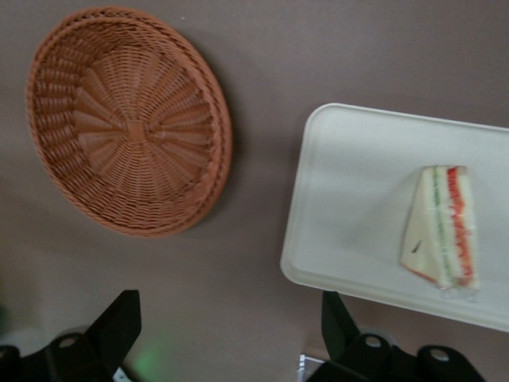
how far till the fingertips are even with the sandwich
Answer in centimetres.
18.1 cm
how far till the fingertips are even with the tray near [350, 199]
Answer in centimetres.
25.5 cm
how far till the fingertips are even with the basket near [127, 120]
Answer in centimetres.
29.2 cm
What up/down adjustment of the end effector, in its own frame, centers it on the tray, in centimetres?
0.4 cm up
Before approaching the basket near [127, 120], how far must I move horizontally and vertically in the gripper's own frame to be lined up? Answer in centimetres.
16.8 cm left, 11.1 cm up
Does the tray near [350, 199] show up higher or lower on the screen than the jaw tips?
Higher
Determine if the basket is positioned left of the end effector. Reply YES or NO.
YES
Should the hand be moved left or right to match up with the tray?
Right
